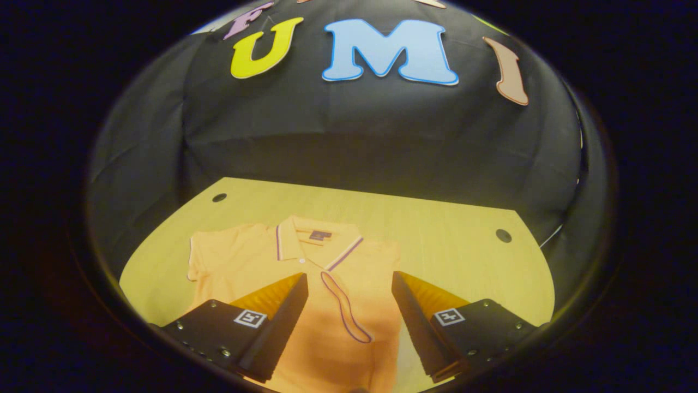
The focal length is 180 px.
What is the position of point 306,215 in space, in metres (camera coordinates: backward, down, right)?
(-0.393, 0.037, -0.098)

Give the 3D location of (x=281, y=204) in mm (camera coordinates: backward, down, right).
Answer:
(-423, 11, -173)

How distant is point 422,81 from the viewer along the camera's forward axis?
296mm

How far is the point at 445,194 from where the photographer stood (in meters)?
0.441

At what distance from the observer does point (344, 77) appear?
0.332 metres

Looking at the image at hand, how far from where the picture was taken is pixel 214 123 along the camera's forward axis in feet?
1.452

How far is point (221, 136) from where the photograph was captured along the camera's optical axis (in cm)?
46.7

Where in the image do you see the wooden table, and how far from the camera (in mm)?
(447, 240), 312 mm

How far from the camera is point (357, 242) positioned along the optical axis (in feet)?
1.057

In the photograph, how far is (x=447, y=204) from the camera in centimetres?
41.8

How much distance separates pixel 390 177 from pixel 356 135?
15.2 centimetres

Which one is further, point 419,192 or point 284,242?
point 419,192

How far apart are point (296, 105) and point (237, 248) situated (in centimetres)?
42.1

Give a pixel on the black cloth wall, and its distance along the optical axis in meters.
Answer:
(381, 142), 0.405 meters

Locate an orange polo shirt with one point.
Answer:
(327, 338)

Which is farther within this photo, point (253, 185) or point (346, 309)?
point (253, 185)

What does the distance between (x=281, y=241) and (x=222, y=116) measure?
21.63 inches

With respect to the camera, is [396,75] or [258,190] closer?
[396,75]

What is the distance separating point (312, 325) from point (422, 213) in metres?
0.346

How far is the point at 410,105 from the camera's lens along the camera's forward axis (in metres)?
0.339
